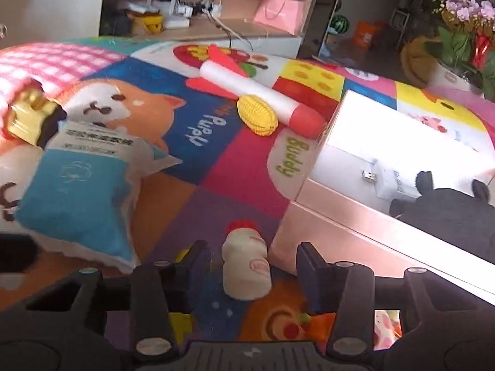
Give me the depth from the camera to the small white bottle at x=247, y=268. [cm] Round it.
Depth: 17 centimeters.

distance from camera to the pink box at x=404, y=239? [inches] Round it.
Approximately 6 inches.

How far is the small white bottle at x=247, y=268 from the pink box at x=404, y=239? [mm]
Straight line: 85 millimeters.

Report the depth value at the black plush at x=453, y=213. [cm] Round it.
Roughly 20 centimeters.

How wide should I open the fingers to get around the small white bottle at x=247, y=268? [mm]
Maybe 25 millimeters.

